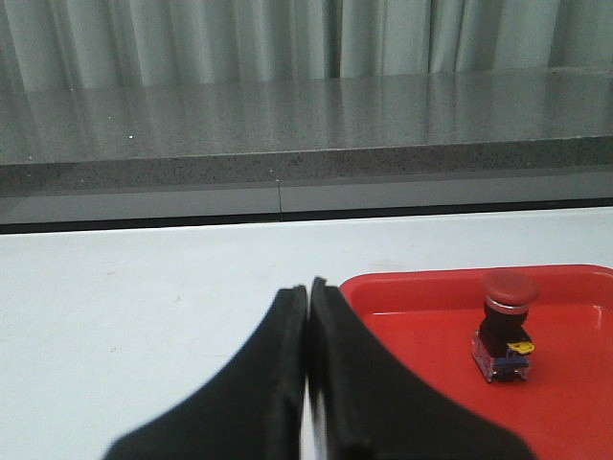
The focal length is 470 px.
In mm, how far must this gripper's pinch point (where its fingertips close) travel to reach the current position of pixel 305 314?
23

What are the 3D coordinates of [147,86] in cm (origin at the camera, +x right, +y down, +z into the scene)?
(-37.6, -29.0, 111.5)

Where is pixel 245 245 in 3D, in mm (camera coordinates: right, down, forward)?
(-74, 43, 570)

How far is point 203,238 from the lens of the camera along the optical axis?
59.2 cm

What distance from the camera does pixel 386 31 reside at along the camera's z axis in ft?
3.580

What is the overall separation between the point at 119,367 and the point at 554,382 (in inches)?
13.21

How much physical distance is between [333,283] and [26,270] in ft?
1.133

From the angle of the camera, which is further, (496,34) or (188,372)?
(496,34)

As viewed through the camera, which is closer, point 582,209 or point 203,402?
point 203,402

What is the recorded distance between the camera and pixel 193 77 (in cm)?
113.0

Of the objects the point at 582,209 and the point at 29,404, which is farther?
the point at 582,209

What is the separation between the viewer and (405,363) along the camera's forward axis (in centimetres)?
37.3

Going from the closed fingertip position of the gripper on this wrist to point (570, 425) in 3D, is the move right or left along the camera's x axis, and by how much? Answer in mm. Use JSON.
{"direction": "right", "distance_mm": 174}

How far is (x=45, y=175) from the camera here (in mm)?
597

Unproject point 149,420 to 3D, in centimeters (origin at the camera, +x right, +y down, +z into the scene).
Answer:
(-11.1, 14.8, 33.7)

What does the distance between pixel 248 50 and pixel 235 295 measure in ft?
2.579

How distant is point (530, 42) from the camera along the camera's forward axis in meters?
1.127

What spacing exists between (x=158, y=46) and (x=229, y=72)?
0.561ft

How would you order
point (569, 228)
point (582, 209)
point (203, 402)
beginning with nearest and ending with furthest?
point (203, 402) → point (569, 228) → point (582, 209)

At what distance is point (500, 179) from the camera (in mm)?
609

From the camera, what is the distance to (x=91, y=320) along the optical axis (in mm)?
446

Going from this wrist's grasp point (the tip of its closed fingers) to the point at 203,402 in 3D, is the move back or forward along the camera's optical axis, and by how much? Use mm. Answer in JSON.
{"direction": "back", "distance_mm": 53}

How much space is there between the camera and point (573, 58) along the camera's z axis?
46.02 inches

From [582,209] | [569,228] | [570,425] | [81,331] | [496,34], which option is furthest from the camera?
[496,34]

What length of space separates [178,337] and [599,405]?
32.8cm

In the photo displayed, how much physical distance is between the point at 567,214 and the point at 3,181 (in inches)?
28.28

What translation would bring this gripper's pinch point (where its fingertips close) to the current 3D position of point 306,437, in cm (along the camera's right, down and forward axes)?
(0.0, 11.7, 19.9)
